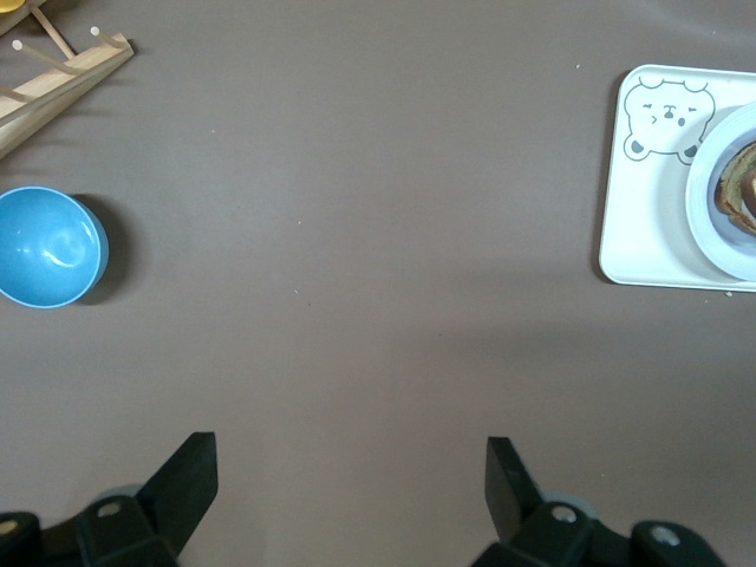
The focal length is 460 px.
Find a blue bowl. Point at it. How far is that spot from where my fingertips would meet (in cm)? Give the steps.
Where the fingertips would meet: pixel (353, 461), depth ≈ 16.4 cm
Blue bowl: pixel (49, 247), depth ≈ 54.2 cm
Ahead = object depth - fingertip depth = 54.2 - 16.4 = 37.8 cm
Right of the fingertips ≈ -38.7 cm
Down from the fingertips ≈ -11.1 cm
Total distance = √(ahead² + right² + down²) = √(37.8² + (-38.7)² + (-11.1)²) = 55.2 cm
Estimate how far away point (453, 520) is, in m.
0.618
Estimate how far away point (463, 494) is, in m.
0.614
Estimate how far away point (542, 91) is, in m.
0.556
